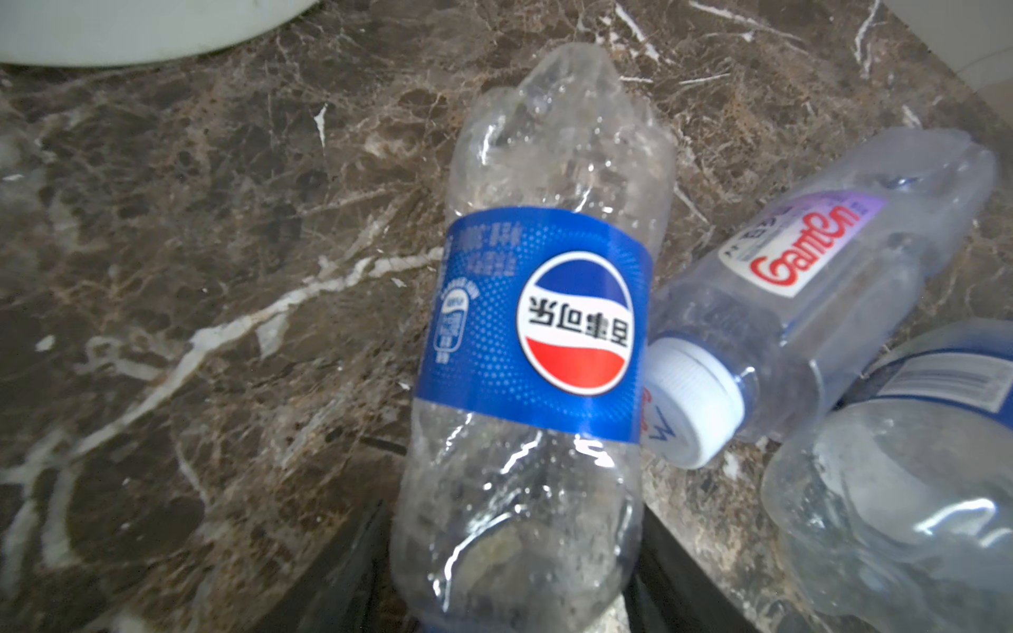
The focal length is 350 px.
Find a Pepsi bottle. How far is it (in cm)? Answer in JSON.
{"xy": [537, 328], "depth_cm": 6.9}
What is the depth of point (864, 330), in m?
0.101
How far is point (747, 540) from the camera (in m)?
0.128
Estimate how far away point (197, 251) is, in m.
0.113
